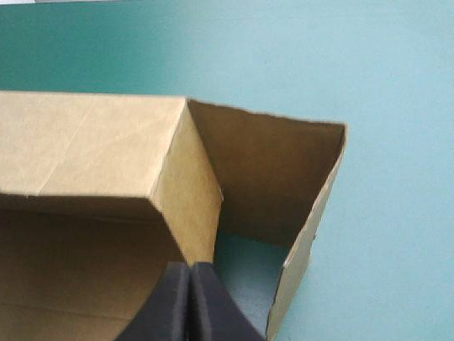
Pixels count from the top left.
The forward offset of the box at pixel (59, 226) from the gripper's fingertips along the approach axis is 0.293 meters.
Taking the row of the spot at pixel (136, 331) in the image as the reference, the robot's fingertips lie above it.
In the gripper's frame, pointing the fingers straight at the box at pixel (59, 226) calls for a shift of 0.135 meters left and 0.127 meters down.
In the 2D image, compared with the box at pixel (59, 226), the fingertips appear lower.
